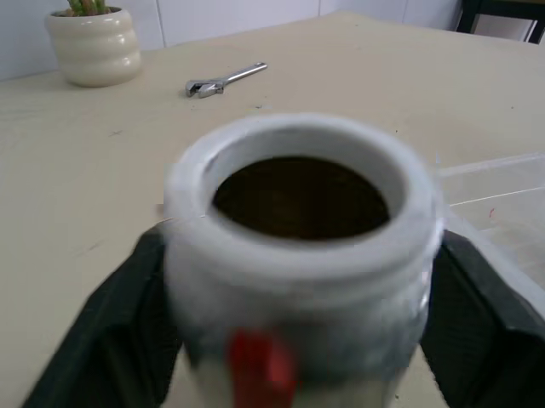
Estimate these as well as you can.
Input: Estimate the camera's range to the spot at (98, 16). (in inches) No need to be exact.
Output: It's roughly 17 inches from the lens.
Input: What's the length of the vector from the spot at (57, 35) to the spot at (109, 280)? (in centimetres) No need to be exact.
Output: That's roughly 49 centimetres.
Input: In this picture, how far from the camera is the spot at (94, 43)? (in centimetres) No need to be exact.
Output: Around 43 centimetres.
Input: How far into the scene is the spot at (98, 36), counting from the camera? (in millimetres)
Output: 430 millimetres from the camera.
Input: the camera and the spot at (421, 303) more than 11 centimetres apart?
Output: no
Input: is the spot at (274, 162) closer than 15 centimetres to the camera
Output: yes
